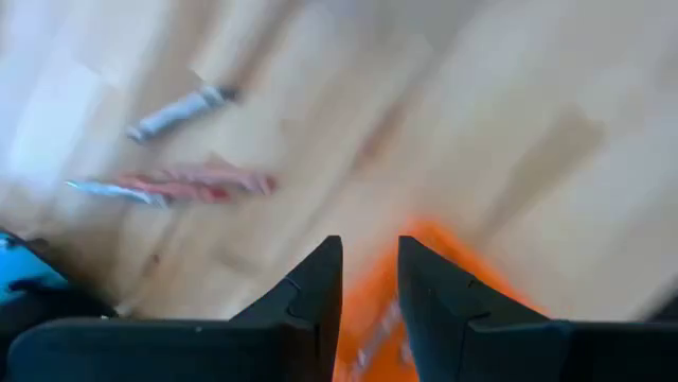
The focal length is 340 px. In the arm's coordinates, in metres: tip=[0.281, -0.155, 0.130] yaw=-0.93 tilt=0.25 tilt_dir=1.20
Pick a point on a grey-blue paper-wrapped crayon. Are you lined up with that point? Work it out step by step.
Grey-blue paper-wrapped crayon: at (206, 100)
Going straight down, the gripper lands at: (382, 194)
Error right in the image ≈ -0.132 m
Error up in the image ≈ 0.069 m
Image right, in the arm's axes = (cos(yaw), sin(yaw)) = (cos(-0.93), sin(-0.93)) = (0.598, -0.802)
Image up, in the arm's axes = (-sin(yaw), cos(yaw)) = (0.802, 0.598)
Move = error right × image right + error up × image up = -0.132 × (0.598, -0.802) + 0.069 × (0.802, 0.598) = (-0.024, 0.147) m
New position = tip + move = (0.281, -0.155) + (-0.024, 0.147) = (0.257, -0.008) m
Length of the move = √((-0.024)² + 0.147²) = 0.149 m
Lined up (within 0.02 m)? 0.149 ≥ 0.02, so no
